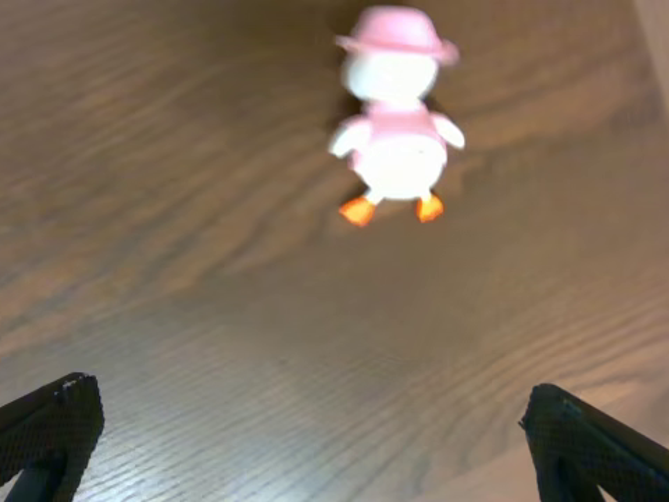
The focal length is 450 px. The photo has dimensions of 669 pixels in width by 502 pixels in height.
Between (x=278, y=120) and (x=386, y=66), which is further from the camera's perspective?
(x=278, y=120)

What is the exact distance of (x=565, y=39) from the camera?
0.33 meters

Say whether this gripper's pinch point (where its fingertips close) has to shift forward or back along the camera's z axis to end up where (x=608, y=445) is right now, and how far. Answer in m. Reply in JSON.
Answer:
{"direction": "back", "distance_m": 0.023}

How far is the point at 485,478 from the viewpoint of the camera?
1.026ft

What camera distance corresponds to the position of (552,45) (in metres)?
0.33

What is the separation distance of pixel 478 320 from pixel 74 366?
254 millimetres

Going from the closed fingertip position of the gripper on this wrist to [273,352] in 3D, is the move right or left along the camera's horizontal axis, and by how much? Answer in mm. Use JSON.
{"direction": "left", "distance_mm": 32}

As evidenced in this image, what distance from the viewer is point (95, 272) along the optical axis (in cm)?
25.3

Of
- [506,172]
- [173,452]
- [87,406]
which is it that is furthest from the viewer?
[506,172]

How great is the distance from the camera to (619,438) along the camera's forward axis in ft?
0.23

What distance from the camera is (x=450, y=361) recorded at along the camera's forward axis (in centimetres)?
30.6

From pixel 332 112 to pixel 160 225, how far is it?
0.13m

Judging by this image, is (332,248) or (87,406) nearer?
(87,406)

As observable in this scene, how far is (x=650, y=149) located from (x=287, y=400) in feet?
1.05

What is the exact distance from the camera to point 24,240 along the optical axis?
0.24m

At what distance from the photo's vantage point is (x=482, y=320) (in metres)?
0.31

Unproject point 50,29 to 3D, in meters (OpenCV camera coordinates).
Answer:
(-0.162, -0.127, 0.248)

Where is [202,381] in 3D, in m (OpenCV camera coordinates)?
(-0.079, 0.078, 0.268)

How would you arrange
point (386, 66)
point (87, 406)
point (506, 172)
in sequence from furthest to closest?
point (506, 172) → point (386, 66) → point (87, 406)

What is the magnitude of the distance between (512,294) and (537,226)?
5.1 centimetres

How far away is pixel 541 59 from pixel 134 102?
0.903ft

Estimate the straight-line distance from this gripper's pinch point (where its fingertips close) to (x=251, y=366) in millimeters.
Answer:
189

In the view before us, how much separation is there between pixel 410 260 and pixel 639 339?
0.624 feet

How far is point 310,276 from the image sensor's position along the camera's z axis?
283 mm

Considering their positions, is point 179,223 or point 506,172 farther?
point 506,172

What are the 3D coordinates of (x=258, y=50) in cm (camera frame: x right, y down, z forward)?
(-4.7, -12.4, 27.6)

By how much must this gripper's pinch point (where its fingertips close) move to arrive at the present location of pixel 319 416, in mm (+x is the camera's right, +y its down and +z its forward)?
(-4, 69, 190)
